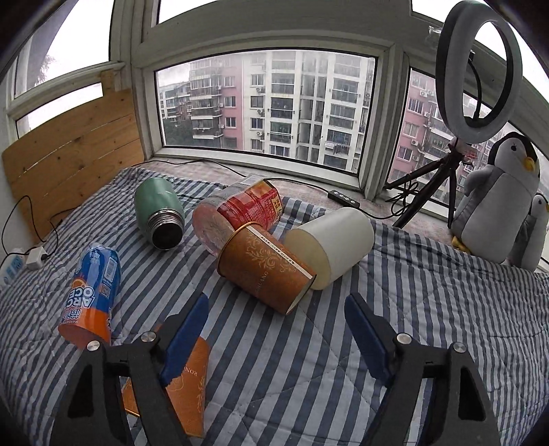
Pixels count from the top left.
- Tell me the distance between the striped quilt at x=290, y=380 and the brown paper cup at x=254, y=260. Use cm. Format: JSON
- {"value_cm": 11.9}
- What's the camera depth reading for the tripod in cm? Format: JSON
- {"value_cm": 26.2}
- How much jaw opening does the brown paper cup at x=254, y=260 require in cm? Format: JSON
- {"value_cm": 5.9}
- What is the longest dimension of the brown paper cup at x=254, y=260 in cm? Format: JSON
- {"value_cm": 8.9}
- Please tell me the depth of the striped quilt as seen from the camera. Use cm. Format: JSON
- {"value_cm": 16.0}
- Guess how far the brown paper cup at x=254, y=260 is from the lens. Use cm. Format: JSON
- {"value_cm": 19.6}
